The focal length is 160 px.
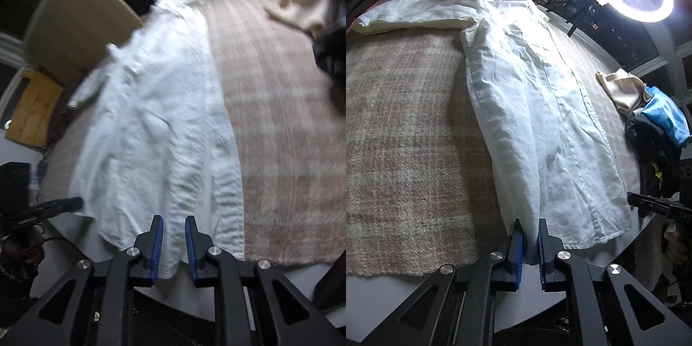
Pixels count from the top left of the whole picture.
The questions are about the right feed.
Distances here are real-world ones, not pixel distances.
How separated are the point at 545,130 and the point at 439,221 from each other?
0.458ft

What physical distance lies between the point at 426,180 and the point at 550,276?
115mm

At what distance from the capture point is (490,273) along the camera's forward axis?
67 mm

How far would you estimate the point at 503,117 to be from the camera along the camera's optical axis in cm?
11.8

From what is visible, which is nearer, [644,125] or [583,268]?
[583,268]

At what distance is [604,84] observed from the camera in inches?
13.82

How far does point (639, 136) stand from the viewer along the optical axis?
307 millimetres

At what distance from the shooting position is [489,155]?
0.503 feet

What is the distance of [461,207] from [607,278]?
118 millimetres

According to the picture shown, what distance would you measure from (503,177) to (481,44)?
15.4cm

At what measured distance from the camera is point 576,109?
219 mm

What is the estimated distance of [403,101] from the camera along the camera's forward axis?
122 millimetres

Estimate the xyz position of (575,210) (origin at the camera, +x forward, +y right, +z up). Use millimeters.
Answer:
(154, 56, -37)

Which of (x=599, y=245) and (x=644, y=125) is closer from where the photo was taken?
(x=599, y=245)

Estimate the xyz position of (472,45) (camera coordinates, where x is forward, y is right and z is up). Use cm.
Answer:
(14.3, -5.8, 14.8)

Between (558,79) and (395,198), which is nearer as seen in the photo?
(395,198)

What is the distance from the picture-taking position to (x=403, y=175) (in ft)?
0.37
